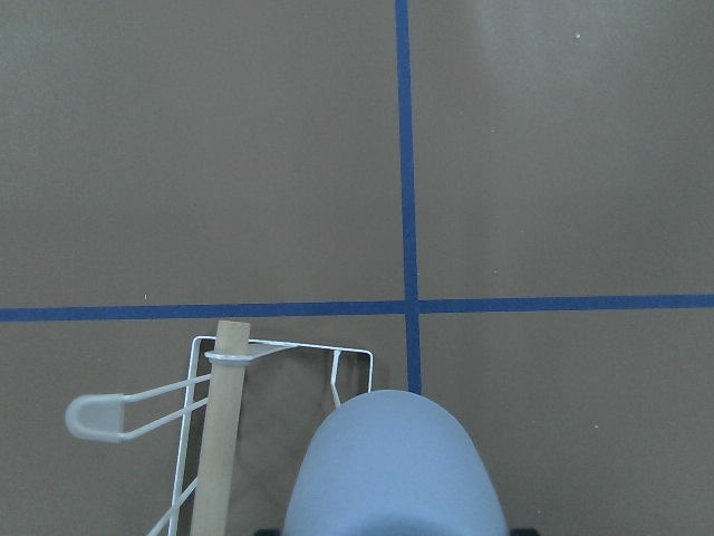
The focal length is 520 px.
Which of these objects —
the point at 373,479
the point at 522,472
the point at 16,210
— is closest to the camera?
the point at 373,479

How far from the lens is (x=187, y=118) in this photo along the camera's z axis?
0.411 metres

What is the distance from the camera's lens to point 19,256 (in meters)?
0.401

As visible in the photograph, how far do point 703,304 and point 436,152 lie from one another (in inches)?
9.05

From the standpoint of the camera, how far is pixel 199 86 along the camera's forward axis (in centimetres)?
41.4

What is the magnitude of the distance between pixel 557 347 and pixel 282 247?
21.9cm

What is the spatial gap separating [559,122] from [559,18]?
0.285 ft

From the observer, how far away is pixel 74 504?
37.9cm

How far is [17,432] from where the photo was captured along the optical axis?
386 mm

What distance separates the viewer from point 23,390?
1.278ft

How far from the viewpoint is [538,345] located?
38.5 cm

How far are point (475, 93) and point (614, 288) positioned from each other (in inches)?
7.23

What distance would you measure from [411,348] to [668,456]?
0.201 meters

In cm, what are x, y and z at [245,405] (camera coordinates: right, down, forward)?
(-8.2, 10.0, 38.3)

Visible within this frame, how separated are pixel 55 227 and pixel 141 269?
77mm

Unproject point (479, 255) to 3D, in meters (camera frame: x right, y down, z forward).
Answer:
(0.093, -0.011, 0.394)

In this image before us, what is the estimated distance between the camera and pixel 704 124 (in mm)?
402

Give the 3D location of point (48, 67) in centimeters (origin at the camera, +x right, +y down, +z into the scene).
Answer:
(-25.1, -16.5, 41.9)

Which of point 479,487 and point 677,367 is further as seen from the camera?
point 677,367

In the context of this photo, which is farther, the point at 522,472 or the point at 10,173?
the point at 10,173

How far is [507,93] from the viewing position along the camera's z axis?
40.8cm

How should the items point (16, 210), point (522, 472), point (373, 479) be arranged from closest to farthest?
point (373, 479), point (522, 472), point (16, 210)

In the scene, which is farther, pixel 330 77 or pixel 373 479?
pixel 330 77
